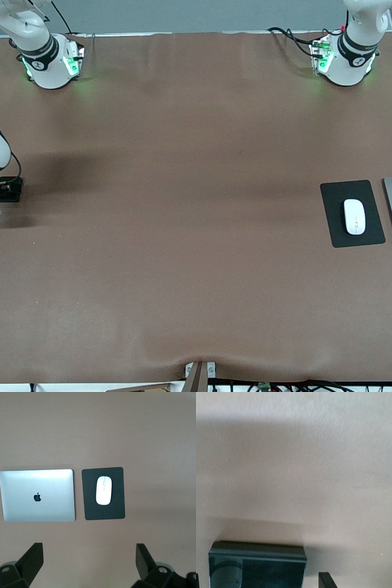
Straight-line distance, gripper fingertips to the phone at pixel x=256, y=586? 1.6 cm from the fingertips.
